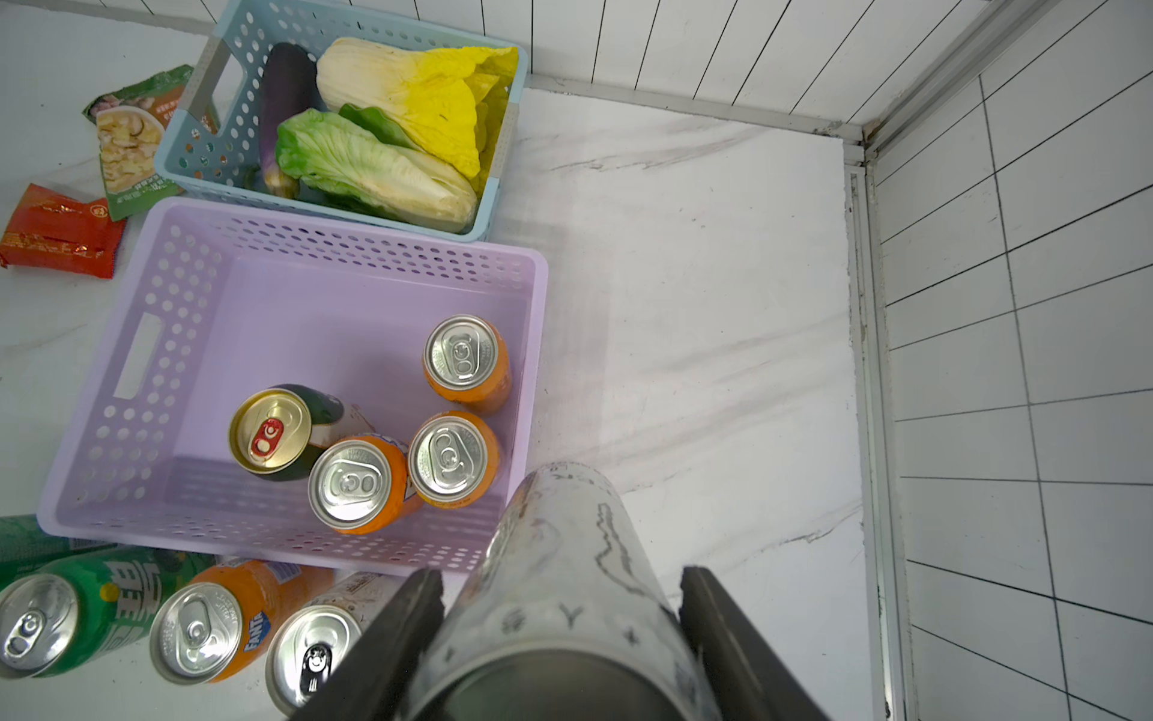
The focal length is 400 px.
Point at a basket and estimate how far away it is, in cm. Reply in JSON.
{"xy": [188, 350], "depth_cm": 37.7}
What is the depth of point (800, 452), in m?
0.417
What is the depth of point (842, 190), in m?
0.495
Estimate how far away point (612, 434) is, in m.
0.406
